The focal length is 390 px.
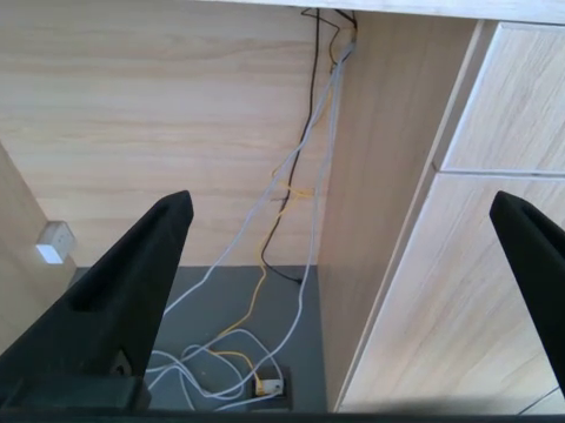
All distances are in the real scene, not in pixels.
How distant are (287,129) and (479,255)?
1.735 feet

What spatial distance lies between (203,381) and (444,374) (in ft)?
2.00

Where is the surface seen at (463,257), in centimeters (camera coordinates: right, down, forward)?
(20.4, 5.3, 42.2)

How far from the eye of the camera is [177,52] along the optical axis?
2.457 feet

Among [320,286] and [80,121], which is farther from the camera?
[320,286]

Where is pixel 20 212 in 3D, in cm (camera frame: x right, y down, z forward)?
(-59.1, 0.2, 93.3)

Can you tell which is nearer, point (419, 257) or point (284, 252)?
point (419, 257)

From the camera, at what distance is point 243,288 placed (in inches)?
44.80

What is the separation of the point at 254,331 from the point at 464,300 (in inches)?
27.14

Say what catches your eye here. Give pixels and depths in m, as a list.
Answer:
- drawers (552,106): 0.306 m

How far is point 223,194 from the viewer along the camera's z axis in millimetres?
994

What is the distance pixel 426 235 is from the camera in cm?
39.8

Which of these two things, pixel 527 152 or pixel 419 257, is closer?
pixel 527 152

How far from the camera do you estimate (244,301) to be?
1112 millimetres

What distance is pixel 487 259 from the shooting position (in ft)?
1.39

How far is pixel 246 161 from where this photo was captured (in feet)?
3.01

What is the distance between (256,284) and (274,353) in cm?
23.8

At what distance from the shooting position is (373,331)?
0.54 m
